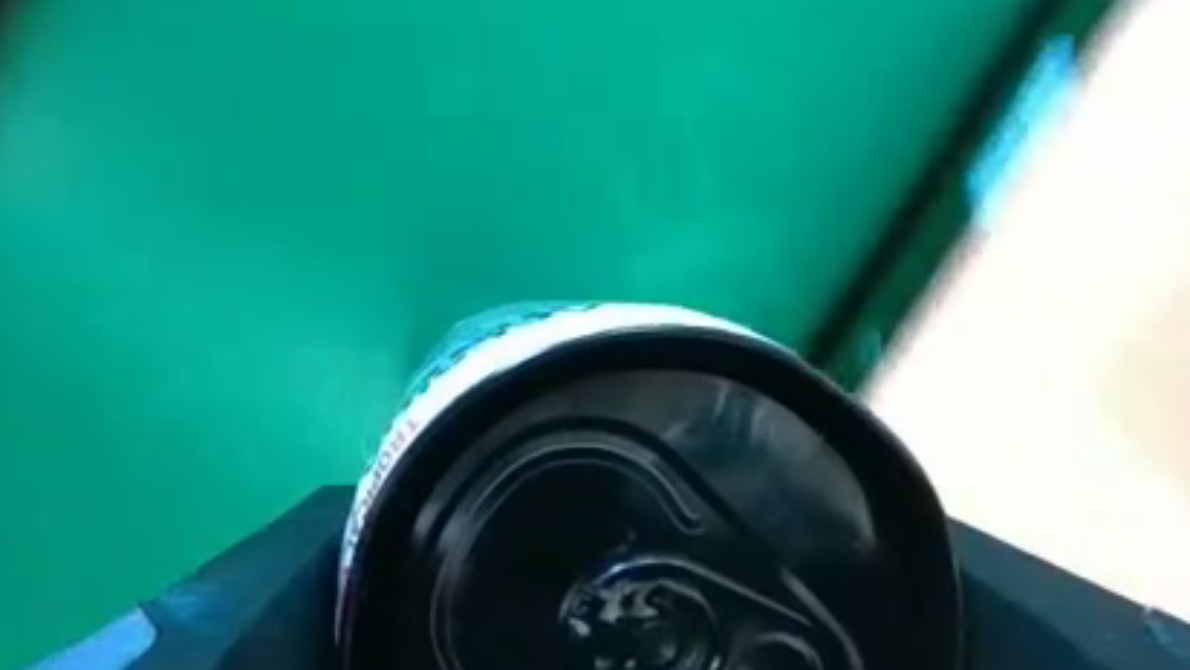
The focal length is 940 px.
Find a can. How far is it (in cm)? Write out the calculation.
Position in the image: (651, 607)
Edge pixels: (339, 587), (957, 592)
Size in pixels = √((957 - 339)² + (592 - 587)²) = 618 px
Physical size ≈ 5.4 cm
Depth = focal length · physical size / size in pixels = 940 · 5.4 / 618 = 8.2 cm
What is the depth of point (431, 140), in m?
0.237
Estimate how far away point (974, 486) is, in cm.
22.1
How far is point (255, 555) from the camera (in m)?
0.084
